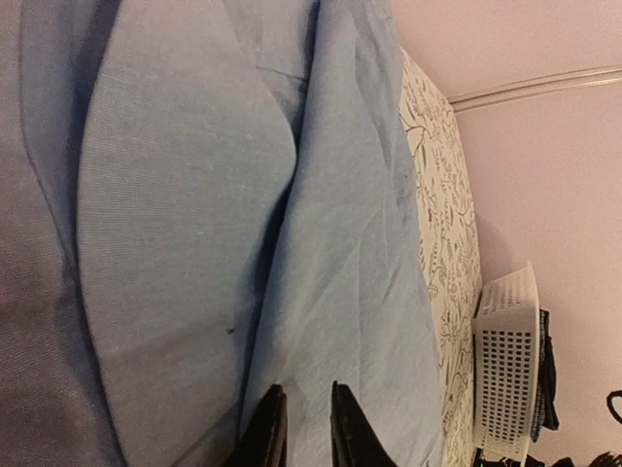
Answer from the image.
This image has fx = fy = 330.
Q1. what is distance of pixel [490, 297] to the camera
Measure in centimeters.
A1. About 51.4 cm

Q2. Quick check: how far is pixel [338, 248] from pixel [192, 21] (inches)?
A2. About 3.3 in

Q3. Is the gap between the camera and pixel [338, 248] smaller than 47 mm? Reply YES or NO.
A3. NO

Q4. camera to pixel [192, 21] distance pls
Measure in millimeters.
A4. About 67 mm

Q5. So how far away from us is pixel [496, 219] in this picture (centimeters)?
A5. About 63.2 cm

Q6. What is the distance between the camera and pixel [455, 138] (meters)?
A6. About 0.540 m

